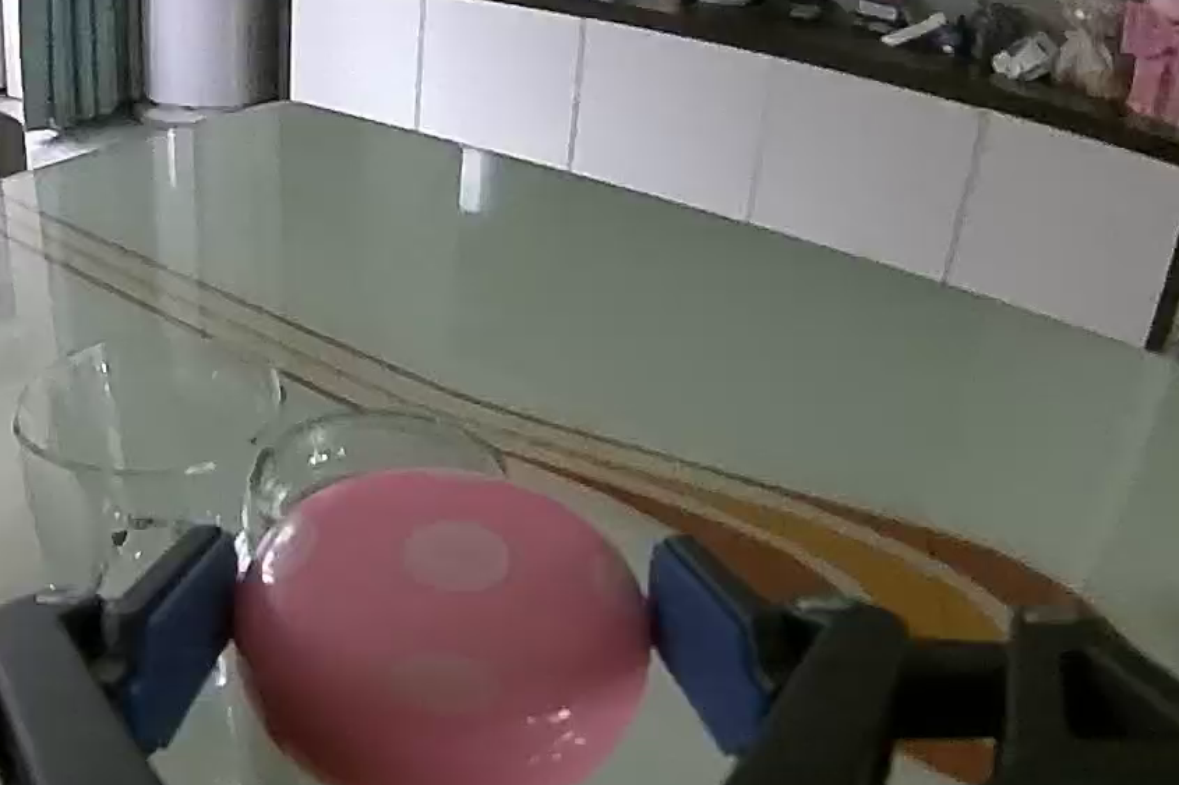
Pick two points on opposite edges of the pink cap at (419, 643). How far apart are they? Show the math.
Physical size ≈ 4.8 cm
Endpoints: (236, 636), (649, 652)
Size in pixels = √((649 - 236)² + (652 - 636)²) = 413 px
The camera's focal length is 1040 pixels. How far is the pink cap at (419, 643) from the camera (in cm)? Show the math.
Distance from the camera = focal length · physical size / size in pixels = 1040 · 4.8 / 413 = 12.1 cm
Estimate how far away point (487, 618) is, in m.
0.114
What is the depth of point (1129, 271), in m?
1.344
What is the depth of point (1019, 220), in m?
1.446
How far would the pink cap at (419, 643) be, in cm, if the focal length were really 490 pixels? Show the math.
Distance from the camera = focal length · physical size / size in pixels = 490 · 4.8 / 413 = 5.7 cm
